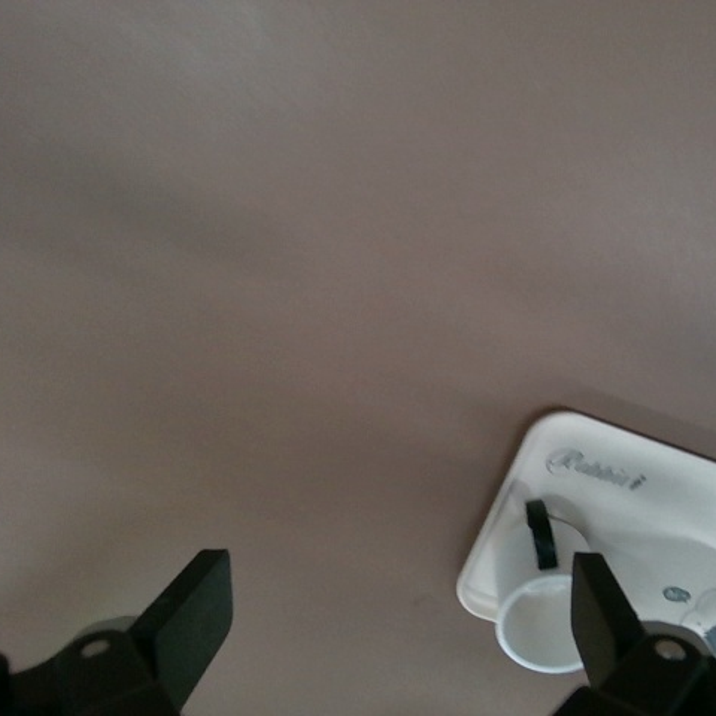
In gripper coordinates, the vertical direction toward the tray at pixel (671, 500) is down.
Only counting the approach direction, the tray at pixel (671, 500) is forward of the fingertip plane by 0.33 metres.
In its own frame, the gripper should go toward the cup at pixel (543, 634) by 0.09 metres to the right and 0.17 metres down.
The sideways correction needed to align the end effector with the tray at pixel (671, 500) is 0.22 metres to the right.
